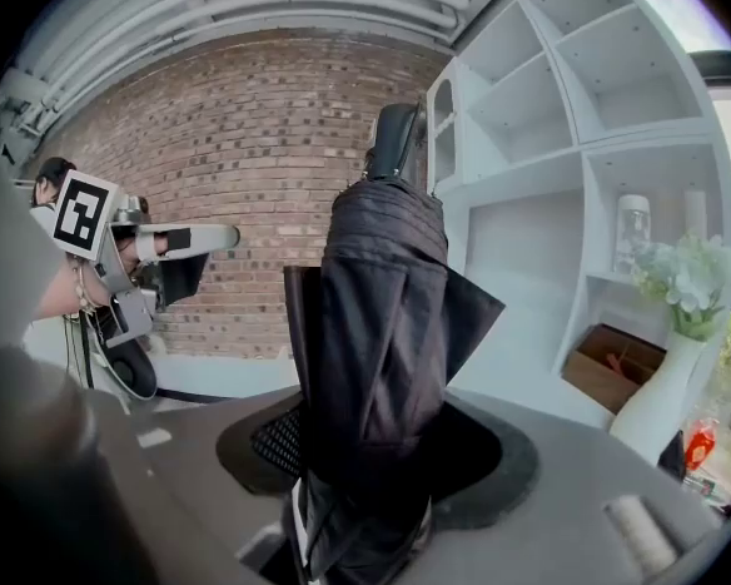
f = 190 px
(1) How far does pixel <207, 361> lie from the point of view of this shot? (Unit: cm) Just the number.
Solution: 94.2
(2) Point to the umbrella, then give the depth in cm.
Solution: <379, 356>, 7.3 centimetres
